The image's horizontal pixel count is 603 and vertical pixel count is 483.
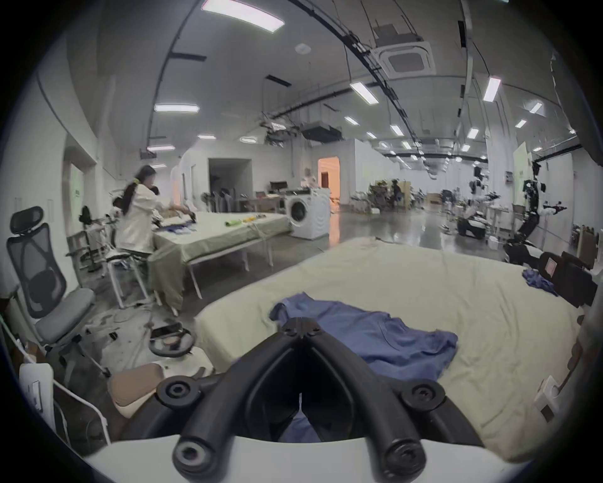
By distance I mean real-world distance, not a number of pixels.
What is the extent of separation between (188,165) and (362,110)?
7.553 meters

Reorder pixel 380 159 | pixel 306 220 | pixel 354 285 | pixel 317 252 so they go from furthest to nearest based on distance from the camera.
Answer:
pixel 380 159
pixel 306 220
pixel 317 252
pixel 354 285

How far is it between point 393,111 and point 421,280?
316.37 inches

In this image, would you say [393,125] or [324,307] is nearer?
[324,307]

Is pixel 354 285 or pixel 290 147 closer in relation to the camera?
pixel 354 285

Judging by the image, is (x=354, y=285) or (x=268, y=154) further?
(x=268, y=154)

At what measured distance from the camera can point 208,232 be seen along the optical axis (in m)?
1.179

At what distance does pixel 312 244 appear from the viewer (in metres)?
2.689

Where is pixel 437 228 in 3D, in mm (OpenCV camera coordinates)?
(3458, -350, 3690)

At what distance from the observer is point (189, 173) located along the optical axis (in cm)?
569.1

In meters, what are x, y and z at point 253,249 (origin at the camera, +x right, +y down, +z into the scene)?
(-0.706, 0.099, 2.566)

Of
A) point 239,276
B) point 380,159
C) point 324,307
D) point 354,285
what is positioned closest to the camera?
point 324,307

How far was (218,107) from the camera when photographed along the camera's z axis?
18.338 ft

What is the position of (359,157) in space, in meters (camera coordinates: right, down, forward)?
(2.457, -3.599, 6.782)

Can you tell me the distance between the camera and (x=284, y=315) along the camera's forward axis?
1.391ft

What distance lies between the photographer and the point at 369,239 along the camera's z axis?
121.2 centimetres

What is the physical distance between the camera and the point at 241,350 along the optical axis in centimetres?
34.1

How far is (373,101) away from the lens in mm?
3674

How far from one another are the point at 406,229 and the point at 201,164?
6.801 meters

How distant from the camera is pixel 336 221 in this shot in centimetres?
469.5

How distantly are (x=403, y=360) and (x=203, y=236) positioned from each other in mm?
1228

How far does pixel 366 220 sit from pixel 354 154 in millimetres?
3517

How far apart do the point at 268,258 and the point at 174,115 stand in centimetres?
838.6
